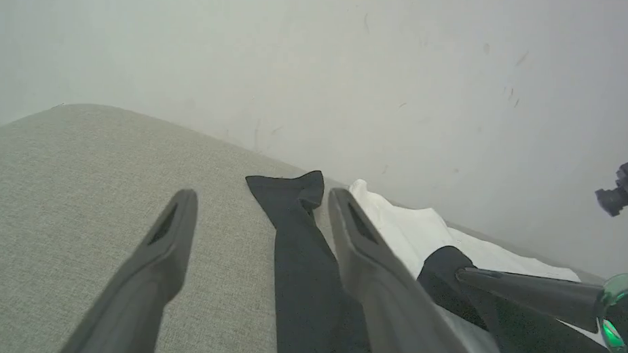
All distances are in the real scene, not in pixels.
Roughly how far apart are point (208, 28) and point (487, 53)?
1.607 ft

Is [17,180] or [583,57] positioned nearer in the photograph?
[17,180]

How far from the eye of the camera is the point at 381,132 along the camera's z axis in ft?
2.184

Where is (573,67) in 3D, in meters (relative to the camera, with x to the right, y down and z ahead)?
(0.438, -0.185, 0.598)

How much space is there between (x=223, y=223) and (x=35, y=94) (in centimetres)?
66.8

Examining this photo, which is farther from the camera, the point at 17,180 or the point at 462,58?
the point at 462,58

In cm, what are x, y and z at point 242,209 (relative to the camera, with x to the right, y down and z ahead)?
(-7.7, 3.5, 35.1)

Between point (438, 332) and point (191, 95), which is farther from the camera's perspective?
point (191, 95)

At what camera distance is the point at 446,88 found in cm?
62.3

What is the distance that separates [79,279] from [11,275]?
4.4 cm

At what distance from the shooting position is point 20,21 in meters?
0.592

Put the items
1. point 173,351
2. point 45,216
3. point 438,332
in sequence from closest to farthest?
point 438,332 → point 173,351 → point 45,216

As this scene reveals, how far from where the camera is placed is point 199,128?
680 mm

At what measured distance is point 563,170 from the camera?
68.2 centimetres

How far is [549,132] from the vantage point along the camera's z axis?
0.650 meters

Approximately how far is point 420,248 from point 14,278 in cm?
39.4

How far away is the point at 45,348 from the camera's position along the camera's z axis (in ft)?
0.575

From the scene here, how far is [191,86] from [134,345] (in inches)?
25.75

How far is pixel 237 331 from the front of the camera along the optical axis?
0.749 ft

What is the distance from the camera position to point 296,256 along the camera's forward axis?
293 millimetres

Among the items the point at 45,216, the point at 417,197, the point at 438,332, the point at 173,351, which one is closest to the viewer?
the point at 438,332

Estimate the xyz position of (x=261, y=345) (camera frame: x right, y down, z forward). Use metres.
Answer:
(-0.036, 0.117, 0.228)

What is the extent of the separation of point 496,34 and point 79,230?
65.7 centimetres
